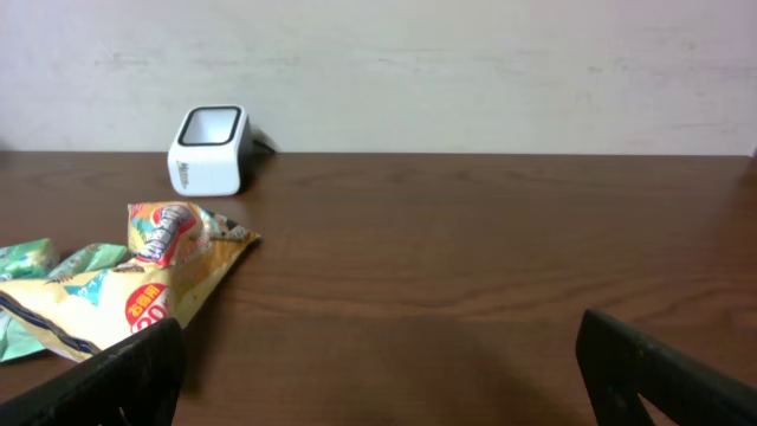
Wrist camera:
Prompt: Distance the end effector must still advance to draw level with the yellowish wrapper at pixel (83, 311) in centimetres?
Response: 10.8 cm

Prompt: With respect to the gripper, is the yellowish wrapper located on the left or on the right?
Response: left

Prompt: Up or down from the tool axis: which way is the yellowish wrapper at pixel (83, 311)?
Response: down

